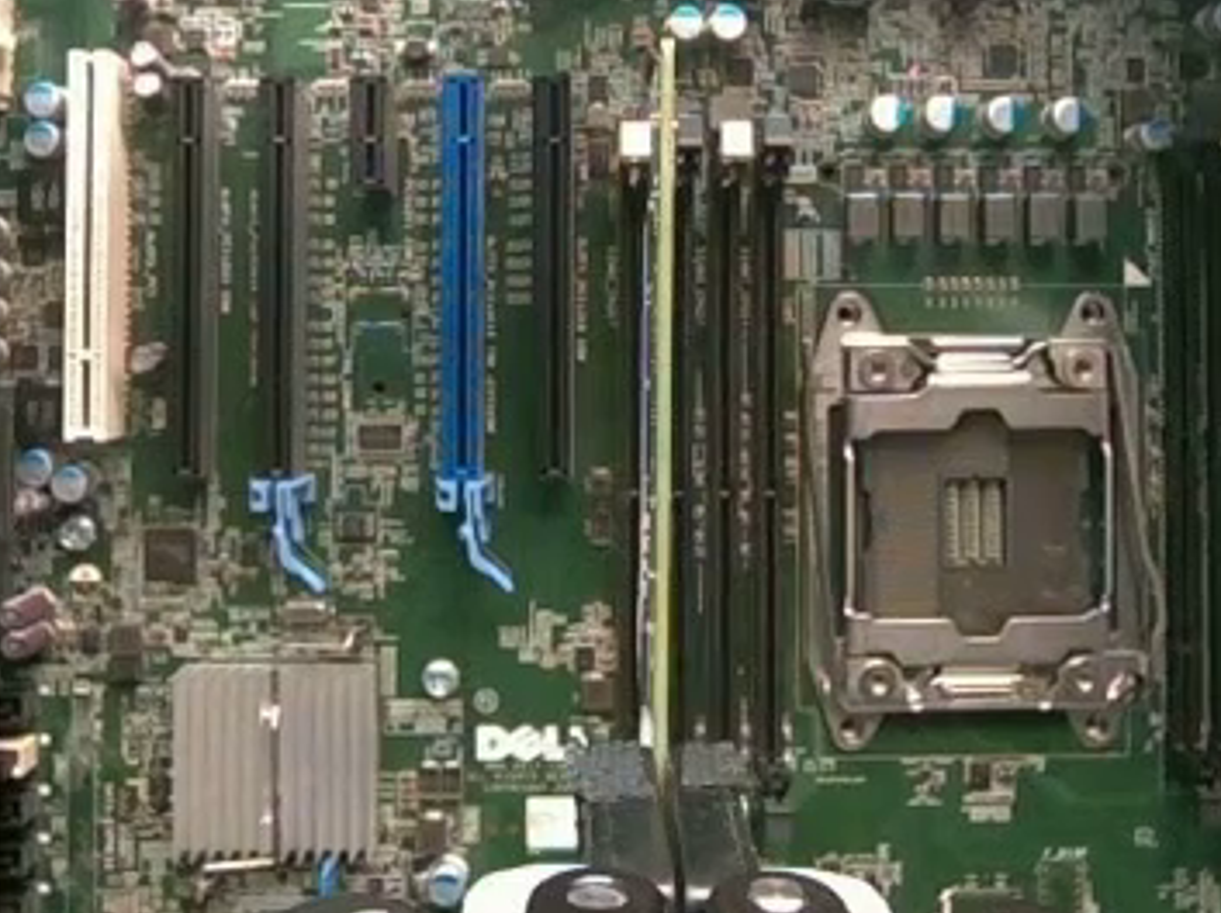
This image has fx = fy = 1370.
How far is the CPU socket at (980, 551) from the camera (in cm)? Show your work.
Real span ≈ 8.4 cm
Endpoints: (980, 337), (980, 710)
Span in pixels = 710 - 337 = 373 px
Distance from the camera = focal length × real span / span in pixels = 1370 × 8.4 / 373 = 30.9 cm
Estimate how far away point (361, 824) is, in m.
0.301
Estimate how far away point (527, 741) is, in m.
0.308
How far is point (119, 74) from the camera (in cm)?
30.5
